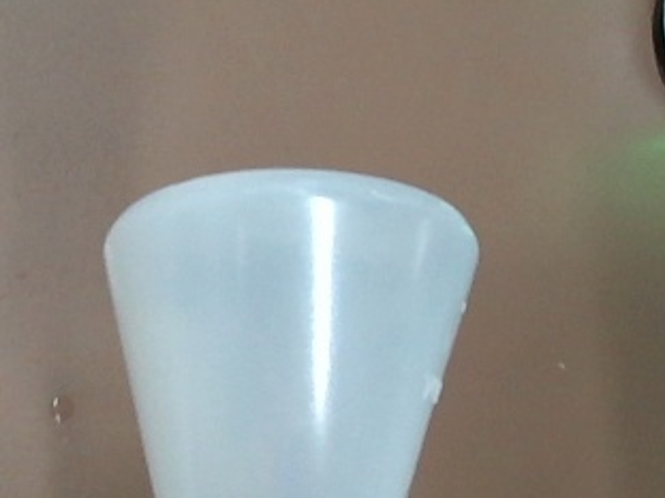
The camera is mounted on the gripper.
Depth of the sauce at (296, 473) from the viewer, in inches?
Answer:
The camera is 4.7 inches from the sauce at (296, 473).
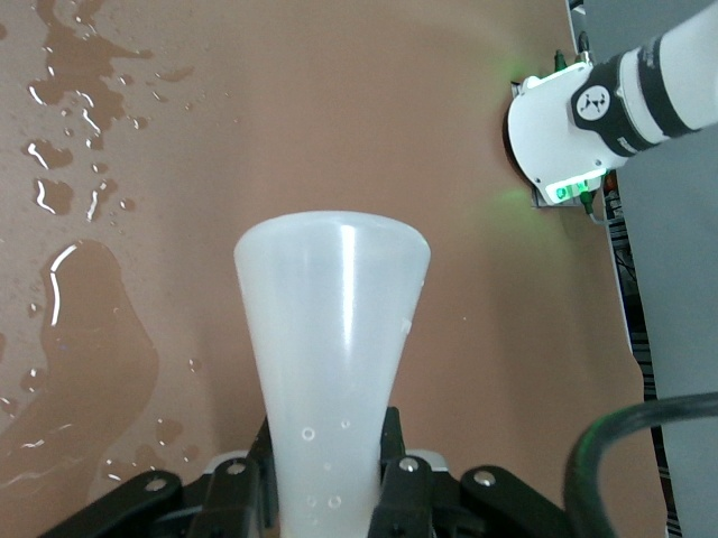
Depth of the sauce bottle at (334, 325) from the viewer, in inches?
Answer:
The camera is 4.9 inches from the sauce bottle at (334, 325).
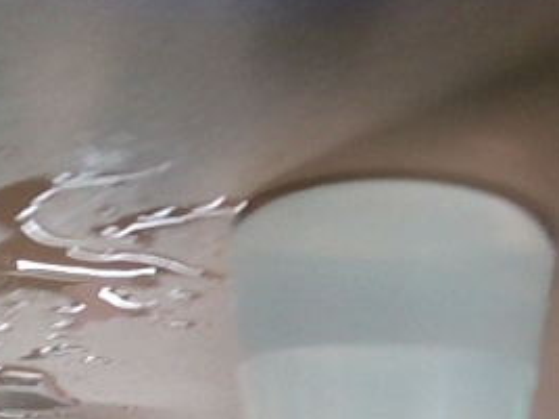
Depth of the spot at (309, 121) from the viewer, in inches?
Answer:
The camera is 5.2 inches from the spot at (309, 121).
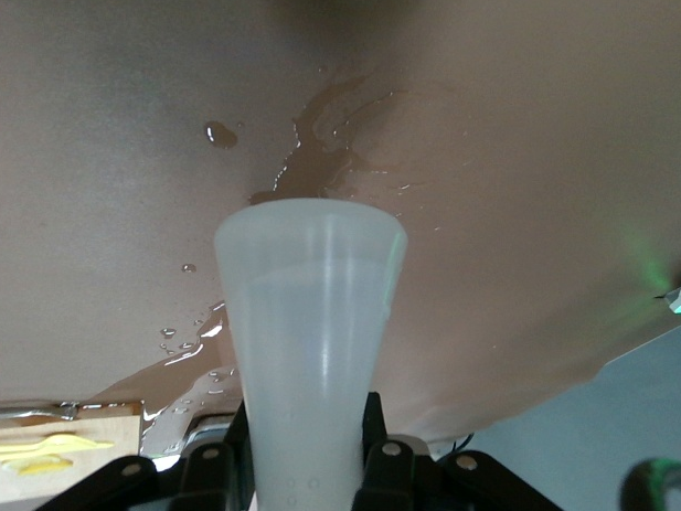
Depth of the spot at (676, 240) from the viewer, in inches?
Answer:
The camera is 17.0 inches from the spot at (676, 240).
